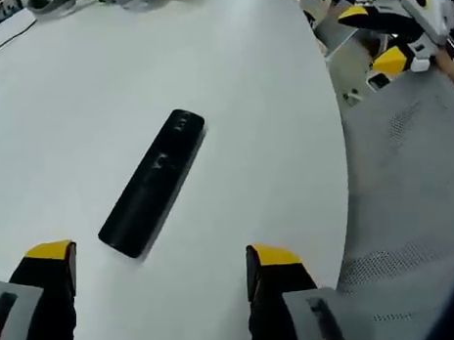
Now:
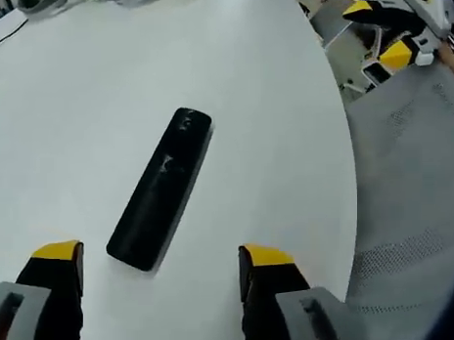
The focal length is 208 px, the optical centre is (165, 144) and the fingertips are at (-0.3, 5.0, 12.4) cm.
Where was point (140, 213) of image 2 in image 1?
[131, 206]
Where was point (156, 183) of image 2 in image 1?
[147, 179]
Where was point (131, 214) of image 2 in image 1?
[123, 206]
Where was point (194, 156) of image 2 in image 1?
[186, 155]
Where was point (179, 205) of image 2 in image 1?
[169, 200]
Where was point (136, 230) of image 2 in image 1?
[127, 221]
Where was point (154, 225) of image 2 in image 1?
[144, 216]
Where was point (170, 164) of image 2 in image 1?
[163, 161]
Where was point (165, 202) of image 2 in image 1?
[156, 196]
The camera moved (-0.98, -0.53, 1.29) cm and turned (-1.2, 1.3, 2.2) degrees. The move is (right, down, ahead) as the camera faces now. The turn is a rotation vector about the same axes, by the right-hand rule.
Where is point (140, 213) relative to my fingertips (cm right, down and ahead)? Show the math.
In image 1: (131, 206)
Lens distortion: small
With the camera's turn undone = (131, 206) rotated by (1.2, -1.3, -2.2) degrees = (129, 203)
Parallax in x = 129 − 140 = -11 px
Pixels from centre = 129 − 165 = -36 px
Depth = (focal length × move right − pixels from centre × move ahead) / parallax = (208 × (-0.98) − (-36) × 1.29) / (-11) = (-203.84 − (-46.44)) / (-11) = -157.4 / (-11) = 14.3 cm
Right of the camera ≈ -1.8 cm
Down from the camera ≈ 5.0 cm
Offset = (right, down, depth) − fingertips = (-1.8, 5.0, 14.3) − (-0.3, 5.0, 12.4) = (-1.5, 0.0, 1.9) cm
Between the fingers? no
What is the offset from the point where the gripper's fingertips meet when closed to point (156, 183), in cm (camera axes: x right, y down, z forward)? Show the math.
In image 1: (147, 179)
Lens distortion: too large to triangulate
Depth ≈ 16.3 cm
Right of the camera = (x − centre x) × depth / focal length = (156 − 165) × 16.3 / 208 = -0.7 cm
Down from the camera = (y − centre y) × depth / focal length = (183 − 144) × 16.3 / 208 = 3.1 cm
Offset = (right, down, depth) − fingertips = (-0.7, 3.1, 16.3) − (-0.3, 5.0, 12.4) = (-0.4, -1.9, 3.9) cm
Between the fingers? no
